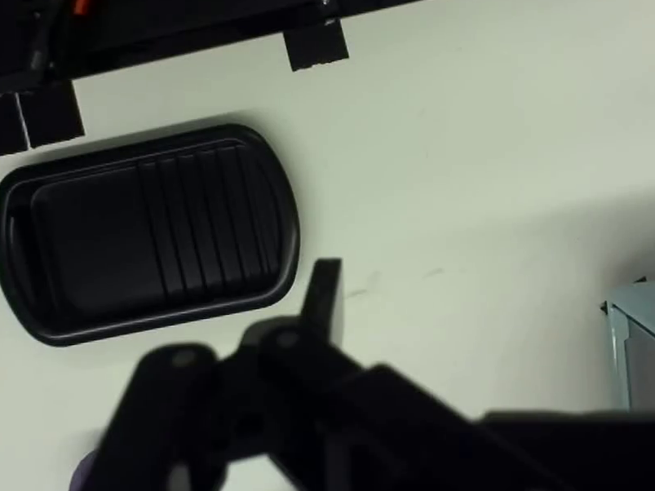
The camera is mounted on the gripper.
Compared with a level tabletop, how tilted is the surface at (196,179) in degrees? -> 0°.
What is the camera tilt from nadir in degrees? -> 11°.
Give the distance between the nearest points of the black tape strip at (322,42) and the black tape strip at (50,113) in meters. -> 0.189 m.
